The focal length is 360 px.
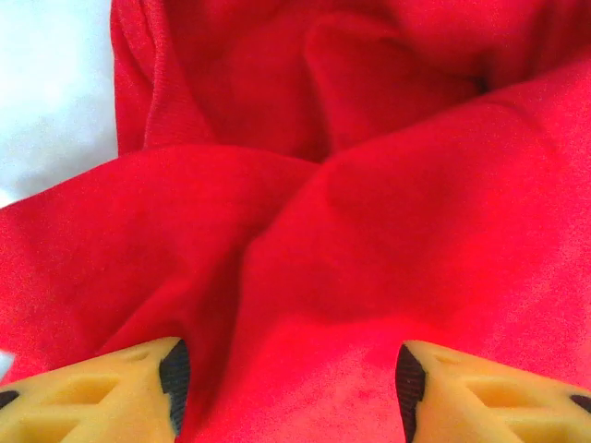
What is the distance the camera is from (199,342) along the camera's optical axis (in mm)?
95

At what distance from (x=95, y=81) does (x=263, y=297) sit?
8.4 cm

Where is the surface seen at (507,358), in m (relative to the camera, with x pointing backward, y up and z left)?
(-0.103, -0.038, -0.062)

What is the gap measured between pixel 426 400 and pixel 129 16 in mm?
120

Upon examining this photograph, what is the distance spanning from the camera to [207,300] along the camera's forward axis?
3.77 inches

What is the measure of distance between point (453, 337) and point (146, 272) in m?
0.084

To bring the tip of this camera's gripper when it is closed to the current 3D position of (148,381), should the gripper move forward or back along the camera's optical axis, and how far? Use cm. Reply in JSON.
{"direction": "back", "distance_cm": 2.2}

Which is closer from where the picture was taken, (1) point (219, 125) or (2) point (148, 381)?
(2) point (148, 381)

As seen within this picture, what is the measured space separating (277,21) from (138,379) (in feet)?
0.330

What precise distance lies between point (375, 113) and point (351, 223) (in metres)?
0.038

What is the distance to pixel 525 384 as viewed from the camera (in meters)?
0.068

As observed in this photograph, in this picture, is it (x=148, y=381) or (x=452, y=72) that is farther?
(x=452, y=72)

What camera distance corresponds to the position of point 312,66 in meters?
0.107

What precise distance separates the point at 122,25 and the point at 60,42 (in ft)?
0.077

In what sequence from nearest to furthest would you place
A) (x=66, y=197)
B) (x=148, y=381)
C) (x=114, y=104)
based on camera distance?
(x=148, y=381) < (x=66, y=197) < (x=114, y=104)

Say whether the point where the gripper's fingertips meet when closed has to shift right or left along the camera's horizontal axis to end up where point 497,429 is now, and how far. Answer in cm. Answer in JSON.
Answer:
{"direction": "right", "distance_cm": 3.1}

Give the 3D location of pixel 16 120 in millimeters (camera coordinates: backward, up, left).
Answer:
(-109, 32, 83)

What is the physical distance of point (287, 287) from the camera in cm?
9.6

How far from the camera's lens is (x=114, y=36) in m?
0.100

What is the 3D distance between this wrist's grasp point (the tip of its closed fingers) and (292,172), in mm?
51

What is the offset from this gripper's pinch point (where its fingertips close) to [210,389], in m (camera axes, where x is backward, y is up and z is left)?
(-0.001, -0.009, 0.022)

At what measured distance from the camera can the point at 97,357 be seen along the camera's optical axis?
0.080m

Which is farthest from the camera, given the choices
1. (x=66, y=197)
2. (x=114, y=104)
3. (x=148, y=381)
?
(x=114, y=104)

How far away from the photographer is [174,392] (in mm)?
86

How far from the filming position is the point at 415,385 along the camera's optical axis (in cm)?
8.2

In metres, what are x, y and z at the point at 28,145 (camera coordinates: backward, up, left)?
(-0.111, 0.024, 0.081)
